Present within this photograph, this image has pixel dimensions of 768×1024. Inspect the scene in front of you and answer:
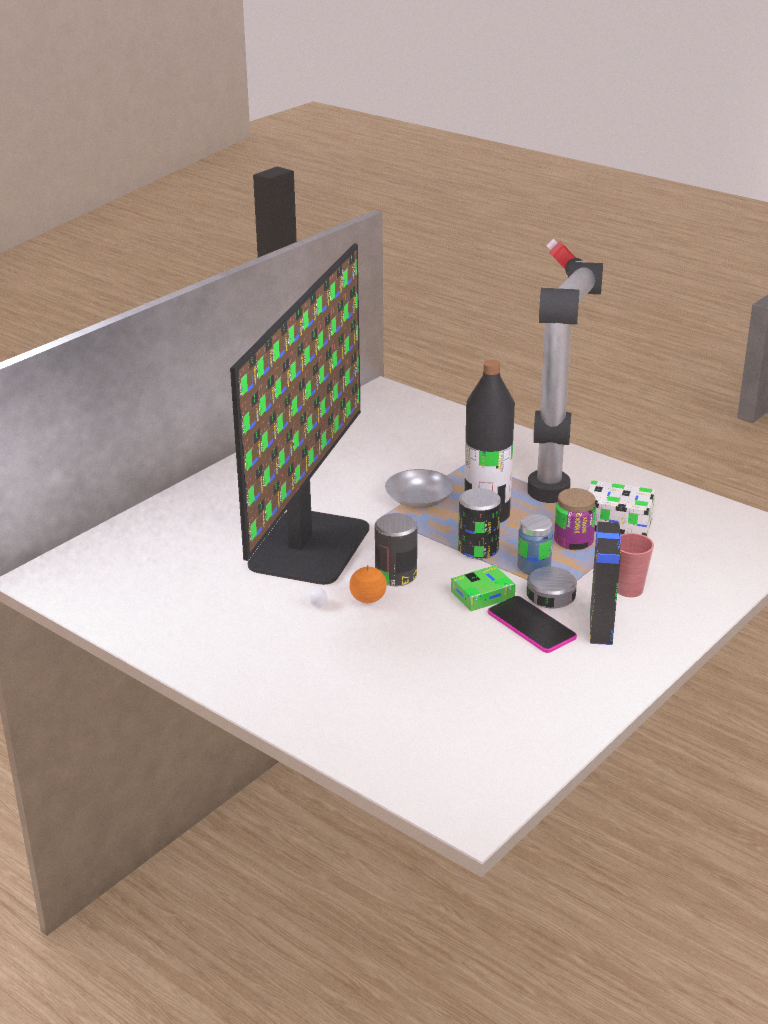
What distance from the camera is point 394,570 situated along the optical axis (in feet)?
8.153

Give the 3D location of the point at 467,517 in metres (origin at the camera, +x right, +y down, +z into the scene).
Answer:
(0.148, 0.010, 2.535)

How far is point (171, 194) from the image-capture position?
7.044 meters

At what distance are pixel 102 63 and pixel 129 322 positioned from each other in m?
4.517

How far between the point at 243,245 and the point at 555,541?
4.124m

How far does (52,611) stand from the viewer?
244.9cm

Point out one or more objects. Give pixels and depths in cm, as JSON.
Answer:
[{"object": "phone", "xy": [532, 624], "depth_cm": 239.1}, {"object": "cup", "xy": [634, 563], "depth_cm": 242.6}]

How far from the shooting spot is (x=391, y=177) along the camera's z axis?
7.246 meters

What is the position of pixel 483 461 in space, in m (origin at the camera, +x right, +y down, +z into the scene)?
(0.181, -0.092, 2.610)

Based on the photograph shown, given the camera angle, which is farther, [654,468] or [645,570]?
[654,468]

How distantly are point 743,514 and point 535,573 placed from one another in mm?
490

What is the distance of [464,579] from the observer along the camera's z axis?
8.103 feet

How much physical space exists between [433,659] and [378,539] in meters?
0.258

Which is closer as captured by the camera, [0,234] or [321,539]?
[321,539]

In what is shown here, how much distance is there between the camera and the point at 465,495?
2.553m

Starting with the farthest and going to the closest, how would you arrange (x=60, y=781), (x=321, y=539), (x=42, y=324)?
(x=42, y=324), (x=60, y=781), (x=321, y=539)

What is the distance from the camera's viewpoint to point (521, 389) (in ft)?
16.895

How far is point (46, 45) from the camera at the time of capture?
6310 mm
